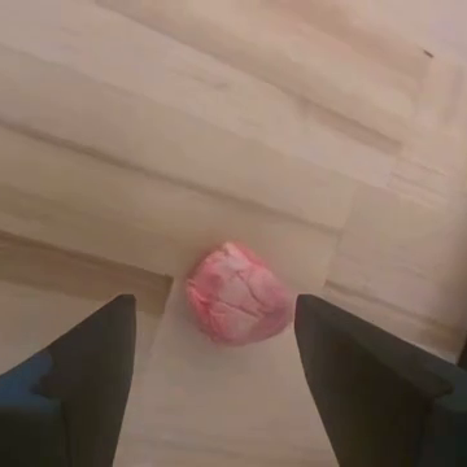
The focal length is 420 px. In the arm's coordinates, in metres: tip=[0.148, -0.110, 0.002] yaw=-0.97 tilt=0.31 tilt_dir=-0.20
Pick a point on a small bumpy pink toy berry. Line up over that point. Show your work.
Small bumpy pink toy berry: pixel (241, 300)
Where the gripper would land: (214, 299)
Error right in the image: about 0.008 m
Error up in the image: about -0.001 m
Image right, in the arm's axes = (cos(yaw), sin(yaw)) = (cos(-0.97), sin(-0.97)) = (0.565, -0.825)
Image up, in the arm's axes = (-sin(yaw), cos(yaw)) = (0.825, 0.565)
Move = error right * image right + error up * image up = 0.008 * (0.565, -0.825) + (-0.001) * (0.825, 0.565) = (0.004, -0.007) m
Goal = tip + move = (0.148, -0.110) + (0.004, -0.007) = (0.152, -0.117) m
Distance to move = sqrt(0.004^2 + (-0.007)^2) = 0.008 m
Lined up before moving (within 0.02 m)? 0.008 < 0.02, so yes
